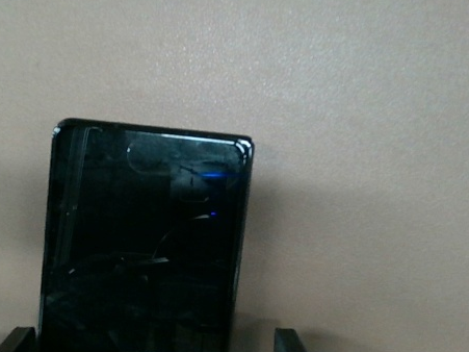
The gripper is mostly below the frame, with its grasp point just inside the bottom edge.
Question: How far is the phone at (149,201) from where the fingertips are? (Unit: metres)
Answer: about 0.064 metres

